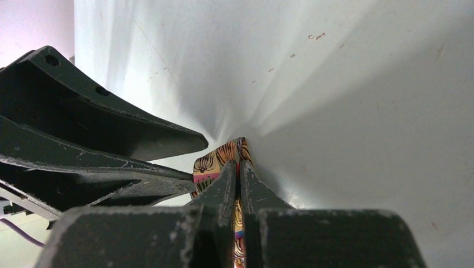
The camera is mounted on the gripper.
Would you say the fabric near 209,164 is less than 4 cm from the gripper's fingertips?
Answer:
Yes
